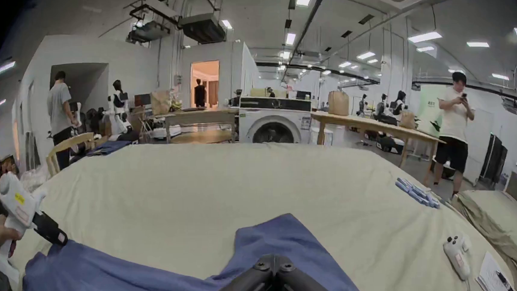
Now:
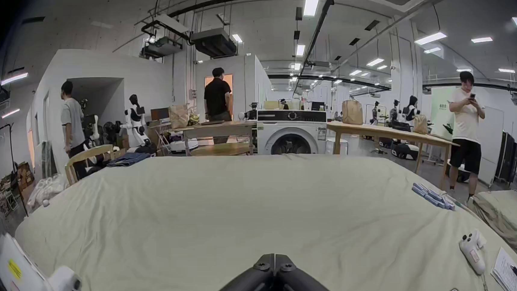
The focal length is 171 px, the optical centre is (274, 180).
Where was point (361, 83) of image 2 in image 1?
[350, 75]
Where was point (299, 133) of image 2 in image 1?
[282, 122]
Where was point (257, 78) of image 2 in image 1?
[245, 65]
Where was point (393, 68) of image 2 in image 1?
[383, 63]
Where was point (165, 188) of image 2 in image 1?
[141, 178]
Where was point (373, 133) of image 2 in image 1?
[359, 125]
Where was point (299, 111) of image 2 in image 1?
[284, 99]
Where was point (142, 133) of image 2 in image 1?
[124, 119]
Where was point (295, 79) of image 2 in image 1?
[283, 67]
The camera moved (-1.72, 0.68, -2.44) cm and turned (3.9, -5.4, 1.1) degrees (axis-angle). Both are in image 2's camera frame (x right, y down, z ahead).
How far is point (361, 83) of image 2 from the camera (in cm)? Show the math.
Same point in image 1: (350, 75)
Lens distortion: too large to triangulate
Estimated depth ≈ 635.4 cm
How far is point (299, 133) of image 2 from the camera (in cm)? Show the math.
Same point in image 1: (282, 122)
Lens distortion: small
Corrected for the turn = (282, 122) rotated by (-3.9, 5.4, -1.1) degrees = (297, 134)
Parallax in x = 297 − 299 = -2 px, too small to triangulate
Estimated depth ≈ 137.0 cm
